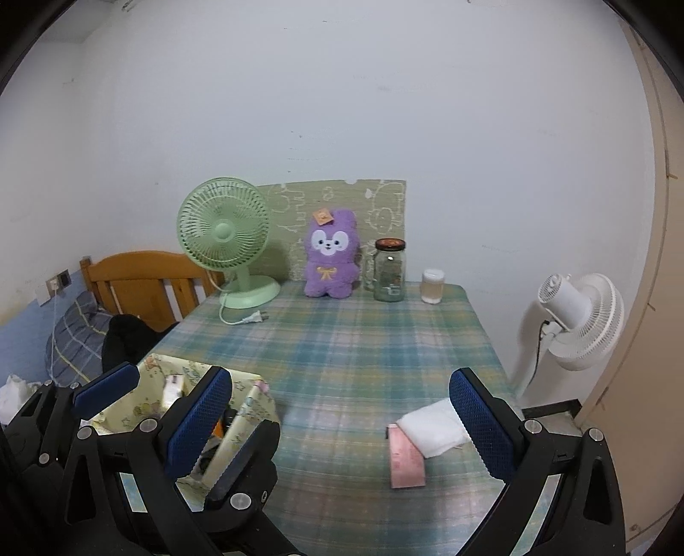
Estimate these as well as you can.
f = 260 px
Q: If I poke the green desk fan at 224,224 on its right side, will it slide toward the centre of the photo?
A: No.
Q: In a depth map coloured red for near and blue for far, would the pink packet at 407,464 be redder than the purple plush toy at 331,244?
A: Yes.
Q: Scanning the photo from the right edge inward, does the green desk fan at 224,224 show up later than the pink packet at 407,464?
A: Yes.
